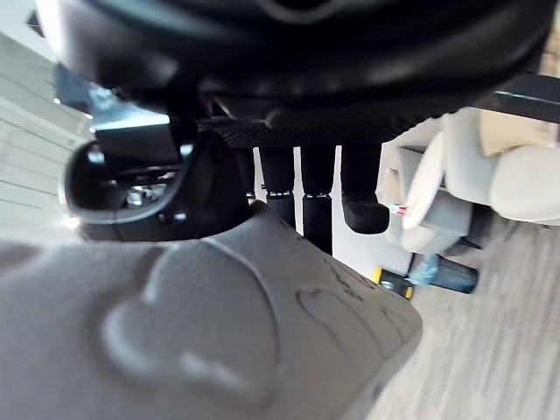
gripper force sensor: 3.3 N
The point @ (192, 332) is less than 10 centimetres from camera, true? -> yep
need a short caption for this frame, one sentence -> A black robotic hand next to a pale grey object in a room.
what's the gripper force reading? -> 3.3 N
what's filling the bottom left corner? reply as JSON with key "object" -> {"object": "pale grey item with raised heart shapes"}
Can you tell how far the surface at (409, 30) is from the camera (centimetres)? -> 3.4 centimetres
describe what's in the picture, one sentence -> A close-up, sideways view shows black mechanical fingers by a smooth item with embossed hearts, with pale furniture and a wood-look floor behind.
